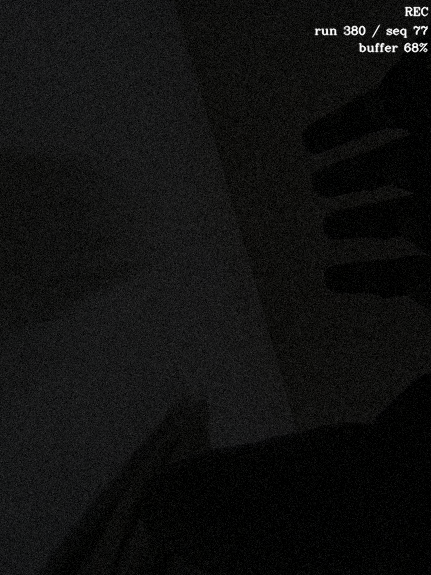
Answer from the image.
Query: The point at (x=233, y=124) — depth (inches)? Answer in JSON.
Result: {"answer_in": 24.9}
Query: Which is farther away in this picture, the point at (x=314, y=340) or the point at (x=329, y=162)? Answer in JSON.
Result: {"answer": "point at (x=314, y=340)"}
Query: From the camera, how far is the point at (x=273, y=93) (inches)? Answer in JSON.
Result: {"answer_in": 23.6}
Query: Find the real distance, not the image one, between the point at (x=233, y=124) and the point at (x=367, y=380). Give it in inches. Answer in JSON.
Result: {"answer_in": 21.8}
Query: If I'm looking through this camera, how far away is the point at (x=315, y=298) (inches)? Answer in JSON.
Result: {"answer_in": 26.8}
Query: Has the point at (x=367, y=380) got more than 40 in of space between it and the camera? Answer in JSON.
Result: {"answer": false}
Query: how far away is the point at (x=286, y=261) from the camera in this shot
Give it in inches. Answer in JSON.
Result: {"answer_in": 26.6}
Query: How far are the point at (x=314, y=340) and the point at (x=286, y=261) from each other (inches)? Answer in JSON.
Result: {"answer_in": 6.7}
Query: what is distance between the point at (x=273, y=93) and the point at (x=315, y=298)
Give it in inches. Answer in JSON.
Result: {"answer_in": 14.7}
